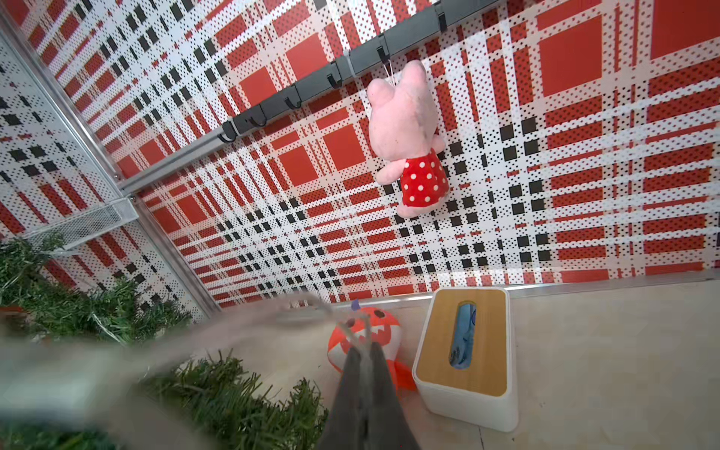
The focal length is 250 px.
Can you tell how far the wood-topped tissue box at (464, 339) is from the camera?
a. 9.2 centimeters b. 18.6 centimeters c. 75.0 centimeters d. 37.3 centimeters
d
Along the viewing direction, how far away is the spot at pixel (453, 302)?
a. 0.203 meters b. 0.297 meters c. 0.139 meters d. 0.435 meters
d
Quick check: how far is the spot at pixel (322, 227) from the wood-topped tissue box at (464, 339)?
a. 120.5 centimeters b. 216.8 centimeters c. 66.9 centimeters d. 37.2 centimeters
d
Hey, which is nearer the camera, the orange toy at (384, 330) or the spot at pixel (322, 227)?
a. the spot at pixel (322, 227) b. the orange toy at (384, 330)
b
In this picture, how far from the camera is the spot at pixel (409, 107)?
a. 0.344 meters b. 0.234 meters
a
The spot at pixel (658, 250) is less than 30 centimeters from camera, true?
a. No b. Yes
a
